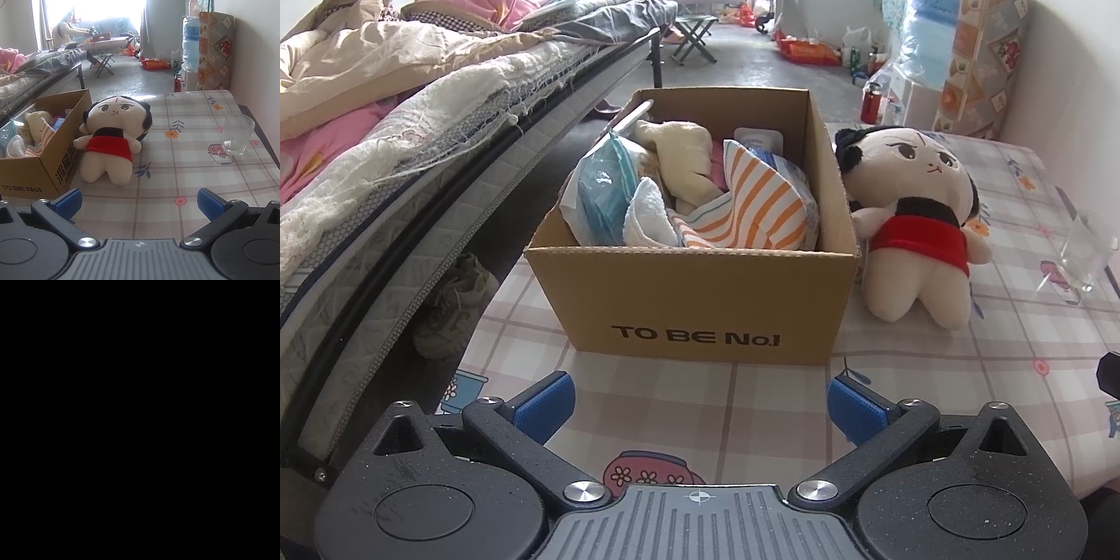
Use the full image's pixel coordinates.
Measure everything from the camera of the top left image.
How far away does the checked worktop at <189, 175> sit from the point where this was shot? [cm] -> 33.9 cm.
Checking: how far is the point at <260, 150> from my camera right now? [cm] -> 38.0 cm.
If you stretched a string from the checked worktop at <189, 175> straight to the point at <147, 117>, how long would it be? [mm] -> 148 mm.
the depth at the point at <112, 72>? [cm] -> 238.1 cm.
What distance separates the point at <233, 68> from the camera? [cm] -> 91.3 cm.
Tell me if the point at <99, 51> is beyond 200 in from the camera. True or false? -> False.
